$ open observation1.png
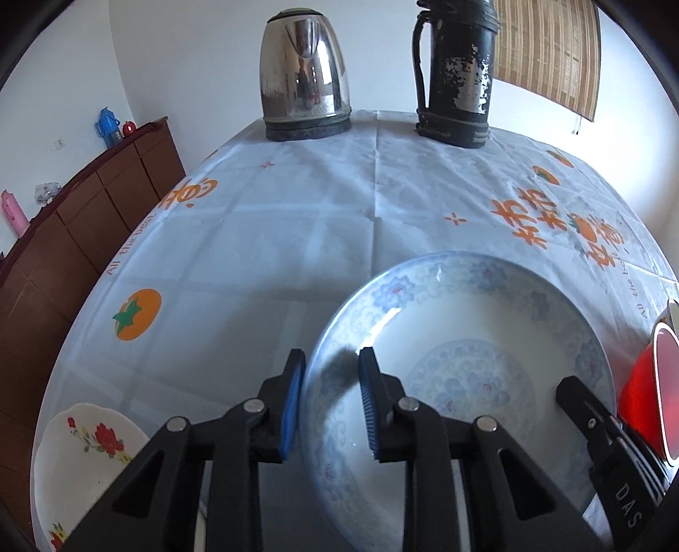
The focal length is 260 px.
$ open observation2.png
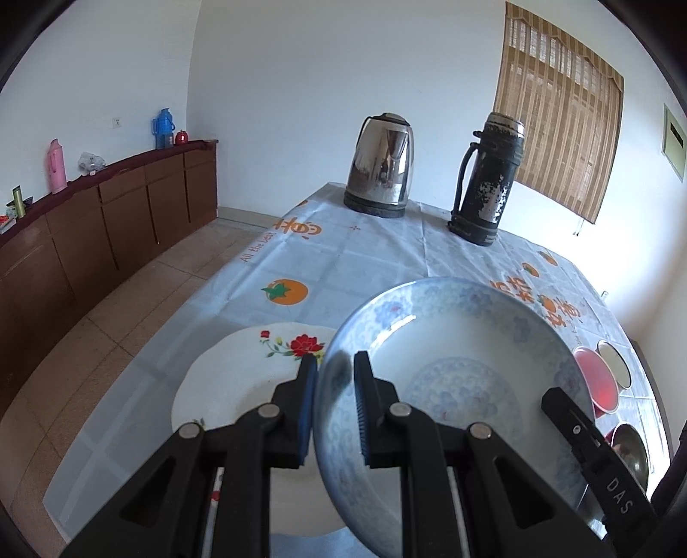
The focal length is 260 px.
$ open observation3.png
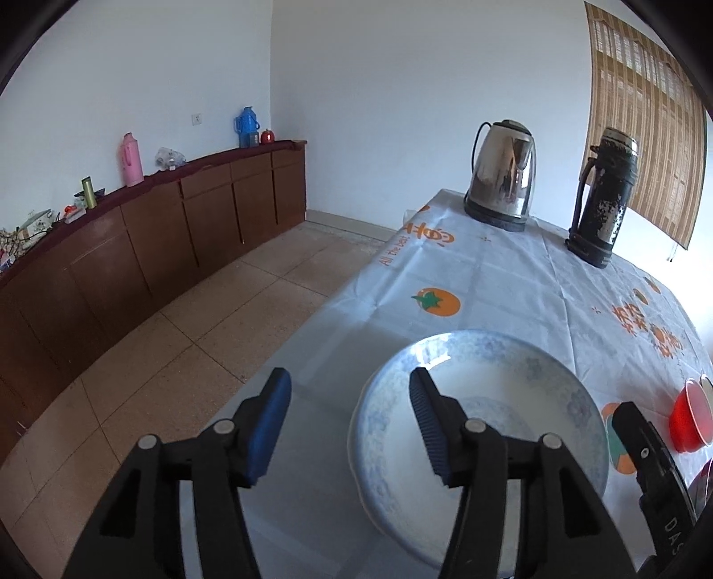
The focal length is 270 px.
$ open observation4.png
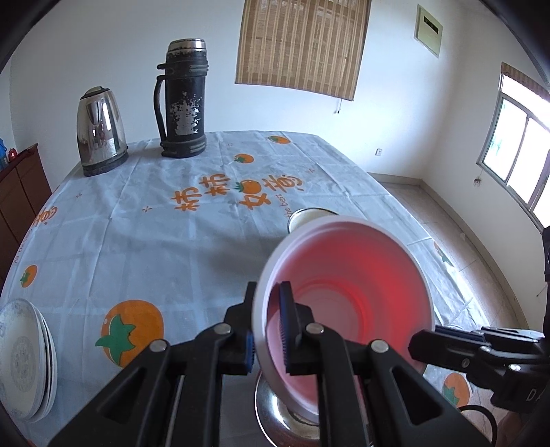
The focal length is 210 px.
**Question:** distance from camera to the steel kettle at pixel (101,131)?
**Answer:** About 38.1 cm

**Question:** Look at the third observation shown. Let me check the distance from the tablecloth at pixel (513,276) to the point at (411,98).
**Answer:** About 177.9 cm

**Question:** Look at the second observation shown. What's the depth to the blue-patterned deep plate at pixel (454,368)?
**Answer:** About 15.2 cm

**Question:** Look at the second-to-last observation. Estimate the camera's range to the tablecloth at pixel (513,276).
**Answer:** About 35.8 cm

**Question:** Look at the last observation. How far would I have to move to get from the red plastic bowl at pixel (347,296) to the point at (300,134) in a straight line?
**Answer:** About 79.2 cm

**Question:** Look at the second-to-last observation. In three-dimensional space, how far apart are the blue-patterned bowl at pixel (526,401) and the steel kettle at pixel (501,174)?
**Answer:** About 50.5 cm

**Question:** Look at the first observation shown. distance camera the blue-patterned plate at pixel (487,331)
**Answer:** About 13.7 cm

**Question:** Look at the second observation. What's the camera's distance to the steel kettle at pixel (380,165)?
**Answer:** About 54.3 cm

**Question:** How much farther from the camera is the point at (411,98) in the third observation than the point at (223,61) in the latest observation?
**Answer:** 21.8 cm

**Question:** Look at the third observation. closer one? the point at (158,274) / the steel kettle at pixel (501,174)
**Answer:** The steel kettle at pixel (501,174)

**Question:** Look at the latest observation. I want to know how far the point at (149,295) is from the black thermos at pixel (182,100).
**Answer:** About 44.9 cm

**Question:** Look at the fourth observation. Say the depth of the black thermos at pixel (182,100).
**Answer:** About 40.7 cm

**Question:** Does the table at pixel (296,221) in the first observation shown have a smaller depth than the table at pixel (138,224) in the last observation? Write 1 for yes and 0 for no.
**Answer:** 1

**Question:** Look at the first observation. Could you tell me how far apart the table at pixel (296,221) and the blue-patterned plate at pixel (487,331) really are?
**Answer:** About 17.7 cm

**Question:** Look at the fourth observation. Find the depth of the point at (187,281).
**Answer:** About 25.4 cm

